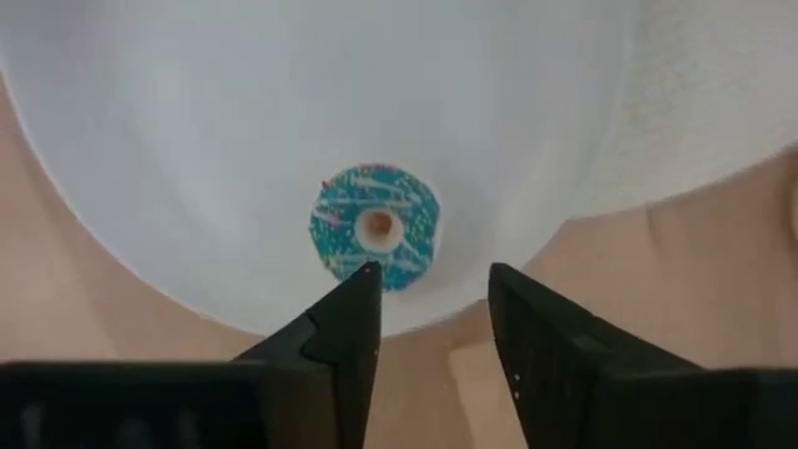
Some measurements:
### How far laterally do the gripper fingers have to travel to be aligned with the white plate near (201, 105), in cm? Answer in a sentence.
The left-right offset of the white plate near (201, 105) with respect to the end effector is 8.4 cm to the left.

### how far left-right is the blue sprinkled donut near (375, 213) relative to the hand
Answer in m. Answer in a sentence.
The sideways correction needed to align the end effector with the blue sprinkled donut near (375, 213) is 0.018 m to the left.

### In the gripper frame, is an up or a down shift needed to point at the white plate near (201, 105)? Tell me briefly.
The gripper should go up.

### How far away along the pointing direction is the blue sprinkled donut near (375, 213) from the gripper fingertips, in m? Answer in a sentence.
Measured along the approach axis, the fingertips are short of the blue sprinkled donut near (375, 213) by 0.033 m.

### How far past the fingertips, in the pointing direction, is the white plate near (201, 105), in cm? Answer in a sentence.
Counting only the direction the gripper points, the white plate near (201, 105) is ahead of the jaw tips by 5.9 cm.

